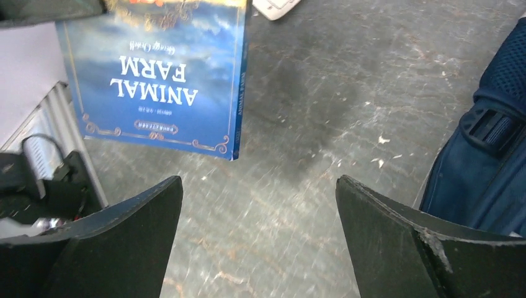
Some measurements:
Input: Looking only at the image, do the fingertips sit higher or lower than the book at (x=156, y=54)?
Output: Lower
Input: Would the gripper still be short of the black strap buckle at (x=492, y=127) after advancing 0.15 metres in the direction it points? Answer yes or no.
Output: No
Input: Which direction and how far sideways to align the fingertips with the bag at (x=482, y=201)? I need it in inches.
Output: Right: 5.9 inches
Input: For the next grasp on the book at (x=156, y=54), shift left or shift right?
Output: Left
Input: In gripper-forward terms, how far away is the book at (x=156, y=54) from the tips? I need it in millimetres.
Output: 105 millimetres
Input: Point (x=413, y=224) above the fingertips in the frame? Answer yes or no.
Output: No
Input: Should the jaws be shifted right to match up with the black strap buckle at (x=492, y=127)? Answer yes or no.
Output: Yes
